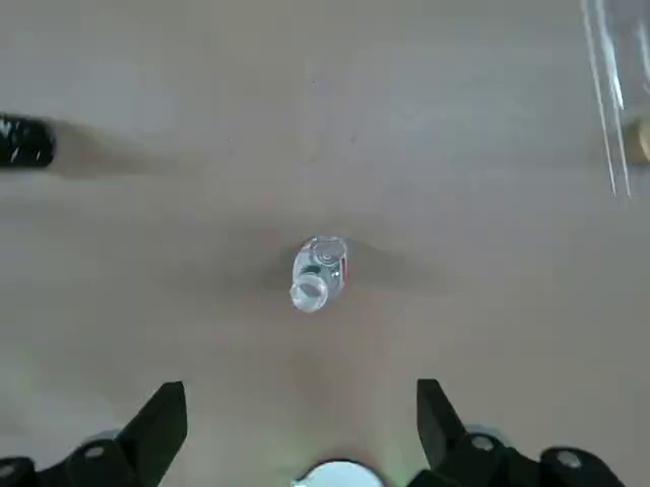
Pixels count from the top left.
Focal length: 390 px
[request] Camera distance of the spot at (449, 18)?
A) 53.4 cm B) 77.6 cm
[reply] A
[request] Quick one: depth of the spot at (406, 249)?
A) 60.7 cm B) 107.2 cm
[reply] A
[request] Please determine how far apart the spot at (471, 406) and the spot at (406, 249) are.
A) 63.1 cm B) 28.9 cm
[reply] B
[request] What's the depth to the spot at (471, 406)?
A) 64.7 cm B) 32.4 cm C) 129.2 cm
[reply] A
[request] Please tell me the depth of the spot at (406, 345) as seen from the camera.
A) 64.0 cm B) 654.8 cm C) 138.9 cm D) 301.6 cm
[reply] A
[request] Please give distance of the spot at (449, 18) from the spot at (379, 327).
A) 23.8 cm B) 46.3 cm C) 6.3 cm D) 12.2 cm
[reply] B
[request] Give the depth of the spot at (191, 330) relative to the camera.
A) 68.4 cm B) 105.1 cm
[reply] A
